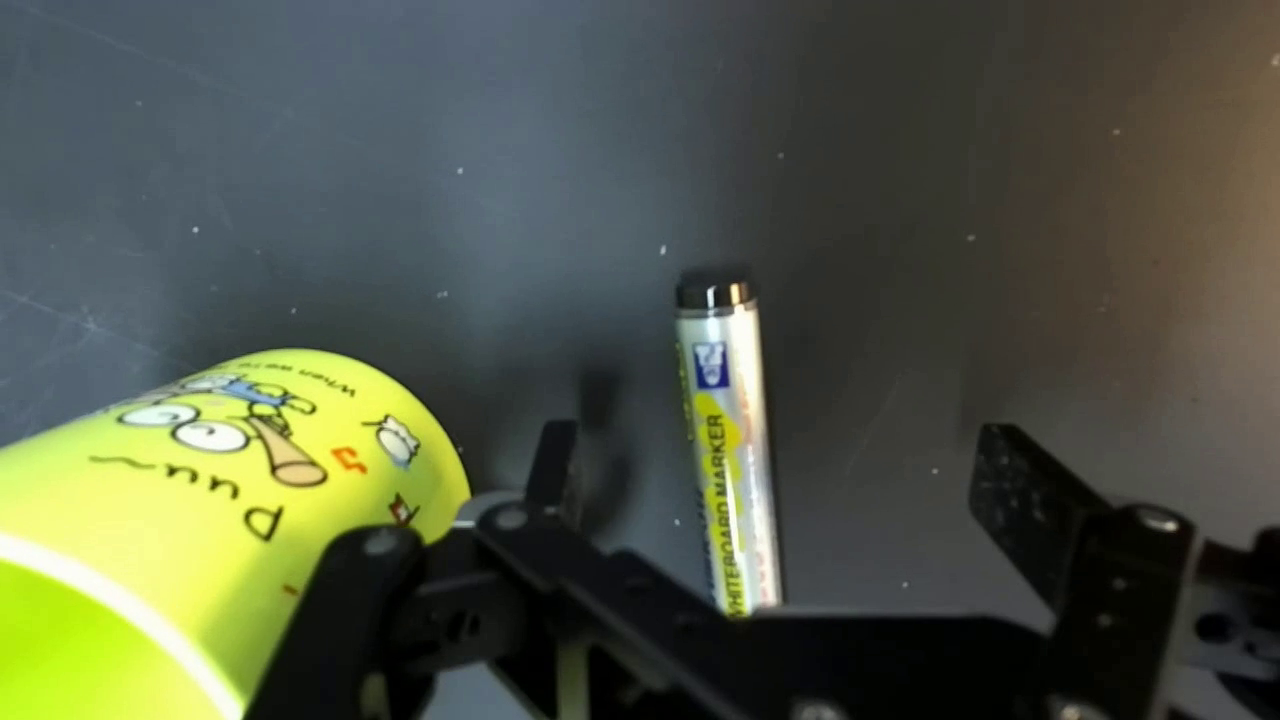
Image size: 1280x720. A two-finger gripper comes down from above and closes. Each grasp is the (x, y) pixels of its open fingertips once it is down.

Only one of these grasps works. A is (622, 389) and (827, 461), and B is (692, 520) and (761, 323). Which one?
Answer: A

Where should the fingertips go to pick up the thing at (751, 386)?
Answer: [[644, 447], [812, 431]]

